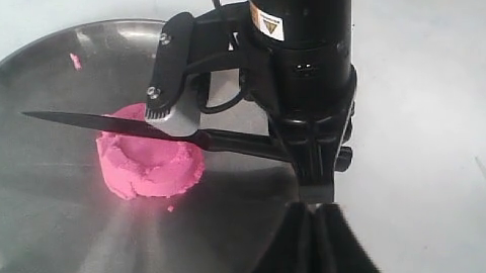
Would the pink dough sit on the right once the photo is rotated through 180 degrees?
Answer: yes
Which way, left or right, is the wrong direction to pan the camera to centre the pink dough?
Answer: right
